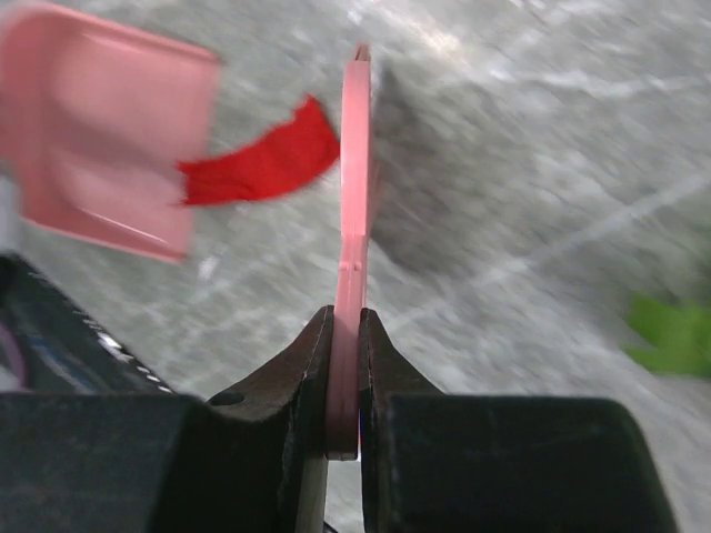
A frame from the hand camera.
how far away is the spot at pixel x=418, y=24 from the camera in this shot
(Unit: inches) 9.3in.
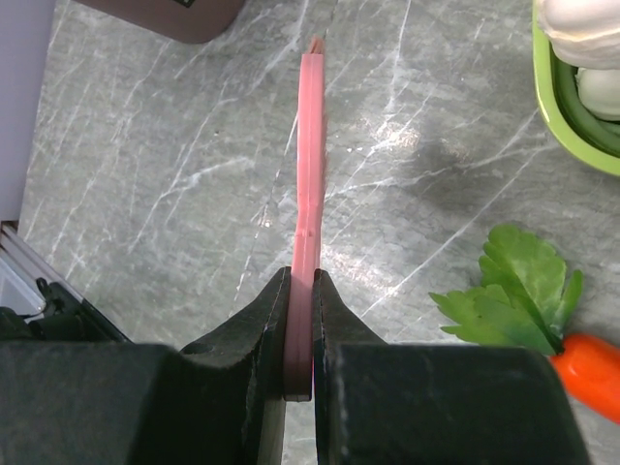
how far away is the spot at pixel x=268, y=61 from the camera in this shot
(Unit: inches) 15.9in.
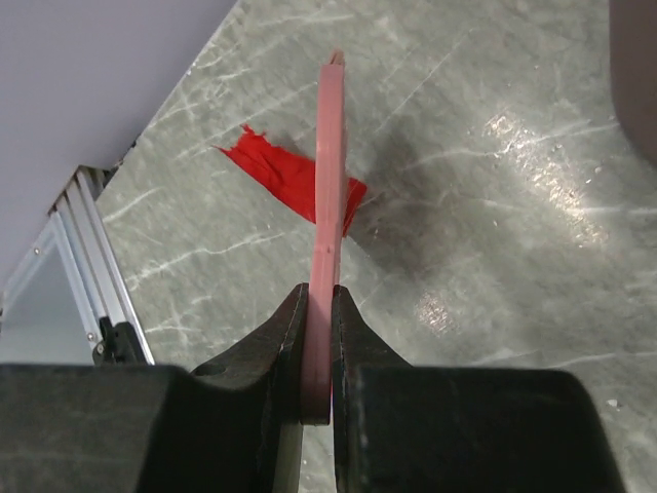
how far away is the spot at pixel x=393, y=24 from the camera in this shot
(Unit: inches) 11.0in.
